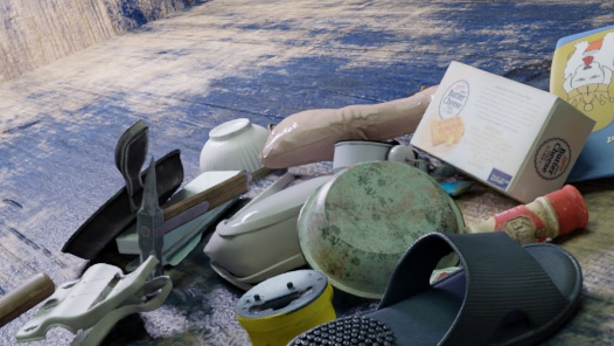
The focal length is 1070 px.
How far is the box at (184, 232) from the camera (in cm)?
129.4
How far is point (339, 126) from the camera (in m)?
1.260
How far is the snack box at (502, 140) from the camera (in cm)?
109.7
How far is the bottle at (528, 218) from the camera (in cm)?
96.8
